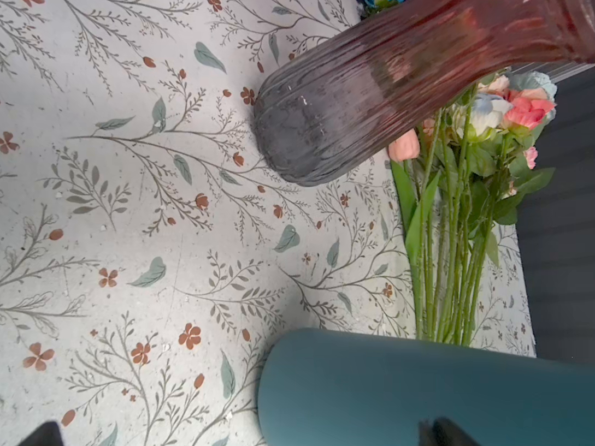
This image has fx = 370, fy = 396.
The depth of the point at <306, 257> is 34 cm.
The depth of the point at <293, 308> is 32 cm.
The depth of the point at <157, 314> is 23 cm.
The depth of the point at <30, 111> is 20 cm.
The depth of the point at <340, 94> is 27 cm.
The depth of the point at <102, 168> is 23 cm.
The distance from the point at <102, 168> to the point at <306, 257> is 19 cm.
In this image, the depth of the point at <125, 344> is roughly 22 cm.
